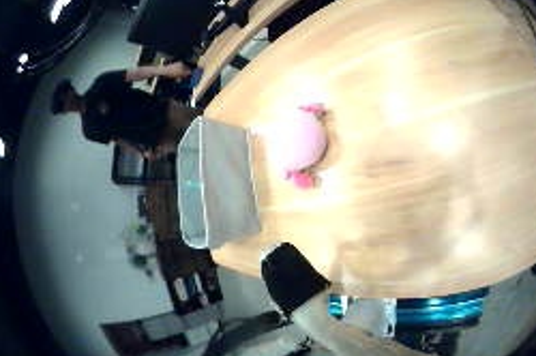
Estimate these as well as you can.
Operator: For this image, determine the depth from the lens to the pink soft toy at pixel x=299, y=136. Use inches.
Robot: Estimated at 10.9 inches.
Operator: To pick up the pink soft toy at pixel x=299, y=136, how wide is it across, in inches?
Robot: Roughly 3.9 inches.
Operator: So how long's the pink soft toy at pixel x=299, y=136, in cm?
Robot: around 14.4 centimetres
